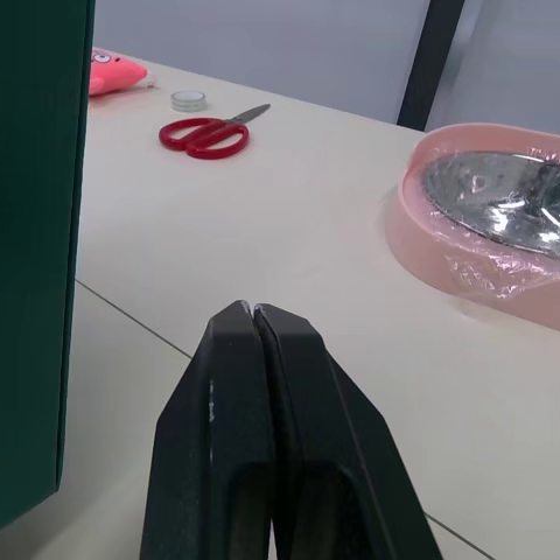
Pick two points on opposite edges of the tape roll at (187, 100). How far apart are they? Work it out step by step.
Physical size ≈ 4.1 cm
Edges: (170, 100), (207, 100)
Size in pixels = 207 - 170 = 37 px
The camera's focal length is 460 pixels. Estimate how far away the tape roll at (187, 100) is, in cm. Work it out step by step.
Depth = focal length × physical size / size in pixels = 460 × 4.1 / 37 = 51.0 cm
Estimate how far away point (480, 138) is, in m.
0.346
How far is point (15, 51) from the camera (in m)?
0.070
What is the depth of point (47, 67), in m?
0.075
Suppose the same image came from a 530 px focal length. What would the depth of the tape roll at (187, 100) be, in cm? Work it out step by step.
Depth = focal length × physical size / size in pixels = 530 × 4.1 / 37 = 58.7 cm
